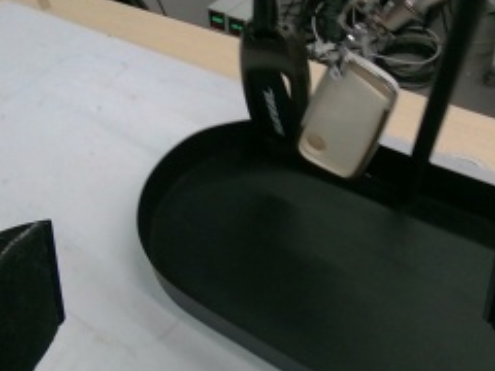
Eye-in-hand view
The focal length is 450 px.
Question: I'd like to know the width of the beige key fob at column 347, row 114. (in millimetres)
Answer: ~41 mm

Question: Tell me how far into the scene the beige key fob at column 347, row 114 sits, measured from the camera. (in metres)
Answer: ~0.220 m

